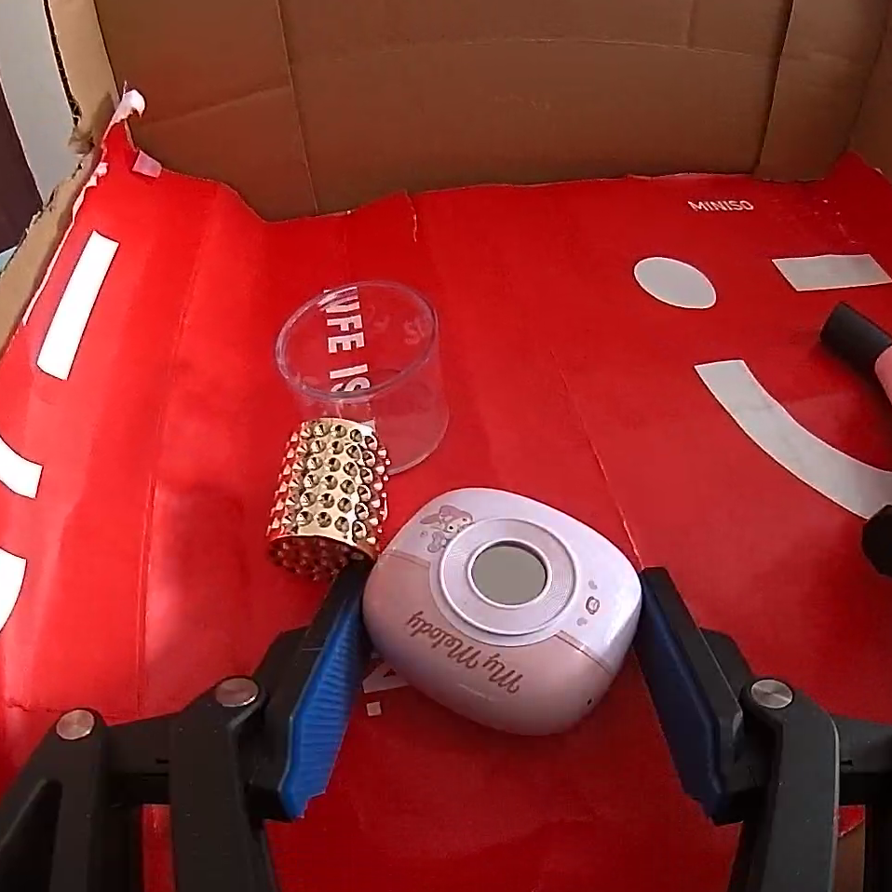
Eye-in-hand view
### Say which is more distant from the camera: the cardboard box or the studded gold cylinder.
The cardboard box is further.

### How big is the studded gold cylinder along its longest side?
I make the studded gold cylinder about 0.04 m.

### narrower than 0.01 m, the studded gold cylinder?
No.

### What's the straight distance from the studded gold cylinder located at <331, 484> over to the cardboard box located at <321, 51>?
Around 0.16 m, point to point.

